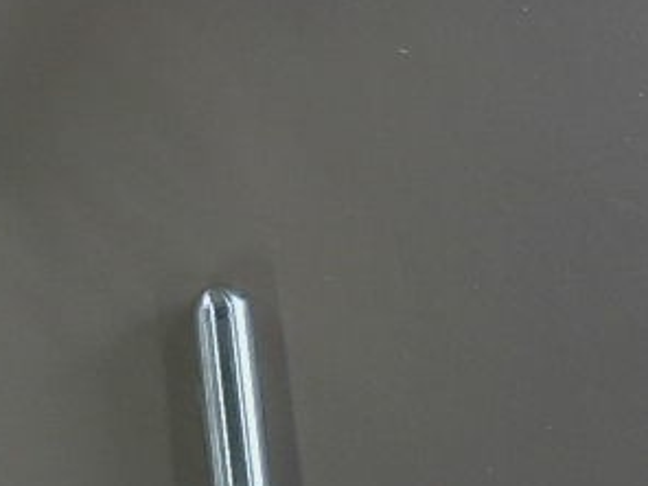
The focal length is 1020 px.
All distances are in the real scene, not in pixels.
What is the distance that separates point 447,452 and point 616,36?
0.178 metres

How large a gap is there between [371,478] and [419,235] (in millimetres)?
97

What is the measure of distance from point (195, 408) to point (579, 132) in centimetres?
18.7

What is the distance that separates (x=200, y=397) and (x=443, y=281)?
4.18 inches

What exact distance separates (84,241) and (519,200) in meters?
0.174

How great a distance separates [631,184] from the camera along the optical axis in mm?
412

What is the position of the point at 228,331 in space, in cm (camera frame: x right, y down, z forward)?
(-3.6, 3.4, 39.0)

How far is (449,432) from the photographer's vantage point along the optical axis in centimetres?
40.8

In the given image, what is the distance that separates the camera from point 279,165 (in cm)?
40.6

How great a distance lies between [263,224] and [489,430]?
0.391 feet

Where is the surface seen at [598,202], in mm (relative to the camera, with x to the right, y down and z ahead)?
(108, -16, 412)

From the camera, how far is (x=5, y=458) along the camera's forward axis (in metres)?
0.400

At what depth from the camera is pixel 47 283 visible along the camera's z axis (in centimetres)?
40.2

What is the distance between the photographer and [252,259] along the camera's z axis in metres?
0.405

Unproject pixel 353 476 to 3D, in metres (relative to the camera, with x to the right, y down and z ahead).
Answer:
(0.011, 0.091, 0.407)

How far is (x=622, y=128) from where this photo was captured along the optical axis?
1.353 feet

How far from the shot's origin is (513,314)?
1.344ft

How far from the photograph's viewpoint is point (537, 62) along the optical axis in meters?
0.411
